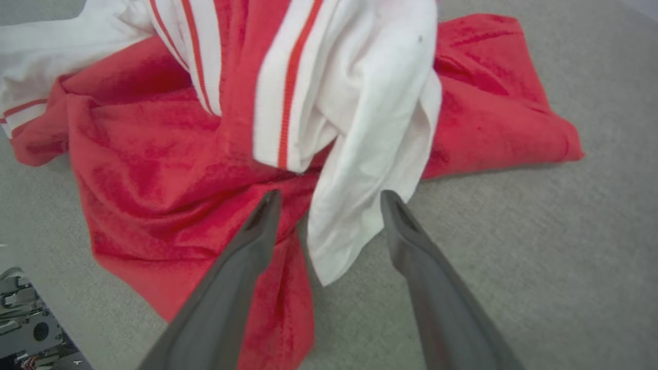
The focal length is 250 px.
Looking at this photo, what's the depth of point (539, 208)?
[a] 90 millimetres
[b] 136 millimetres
b
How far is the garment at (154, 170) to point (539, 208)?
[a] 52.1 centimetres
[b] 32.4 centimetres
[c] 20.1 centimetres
c
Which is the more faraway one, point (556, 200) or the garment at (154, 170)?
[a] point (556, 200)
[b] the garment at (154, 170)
a
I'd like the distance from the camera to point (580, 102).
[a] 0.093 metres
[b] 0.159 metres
b
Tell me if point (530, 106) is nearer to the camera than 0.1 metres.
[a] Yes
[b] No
b
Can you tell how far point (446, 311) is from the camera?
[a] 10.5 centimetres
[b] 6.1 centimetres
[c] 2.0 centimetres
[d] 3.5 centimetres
b
